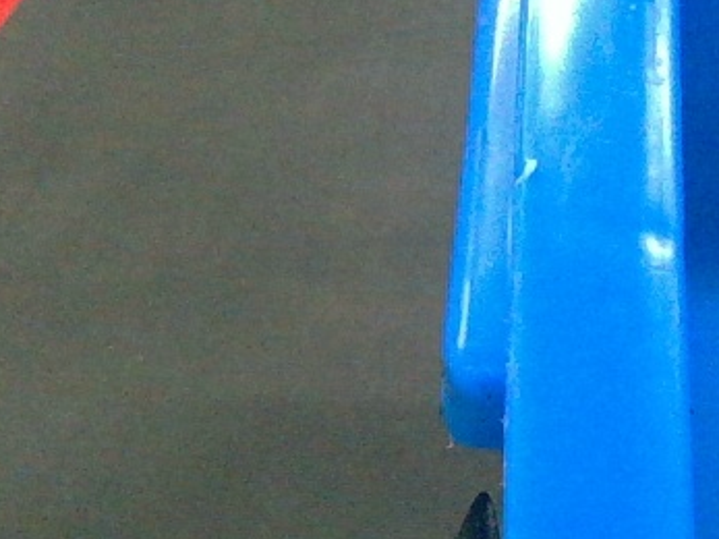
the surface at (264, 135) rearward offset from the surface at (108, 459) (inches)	7.5
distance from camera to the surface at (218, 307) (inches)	19.8
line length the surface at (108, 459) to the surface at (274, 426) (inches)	3.3
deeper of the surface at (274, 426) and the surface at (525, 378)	surface at (274, 426)
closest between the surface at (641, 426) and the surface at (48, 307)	surface at (641, 426)
